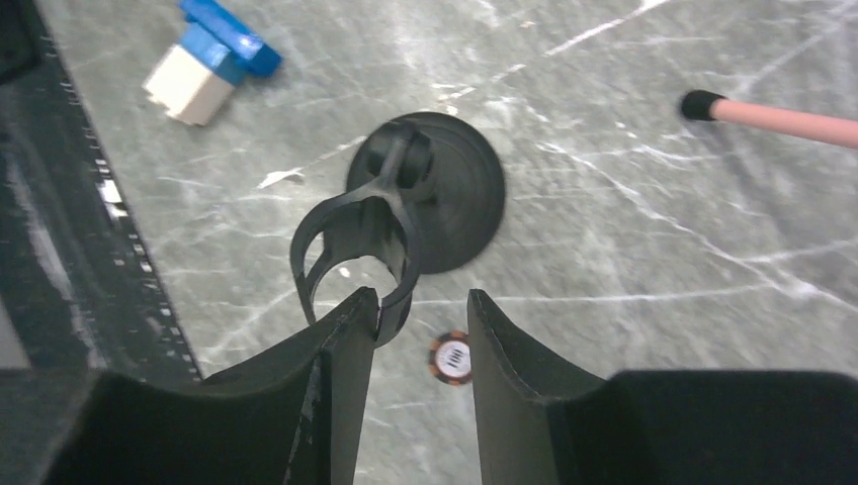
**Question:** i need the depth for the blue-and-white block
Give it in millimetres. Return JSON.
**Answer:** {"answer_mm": 294}

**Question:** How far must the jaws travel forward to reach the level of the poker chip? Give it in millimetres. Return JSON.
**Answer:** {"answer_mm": 64}

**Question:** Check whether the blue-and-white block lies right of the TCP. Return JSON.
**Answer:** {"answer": false}

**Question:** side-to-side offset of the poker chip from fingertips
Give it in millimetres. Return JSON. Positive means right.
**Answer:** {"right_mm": 14}

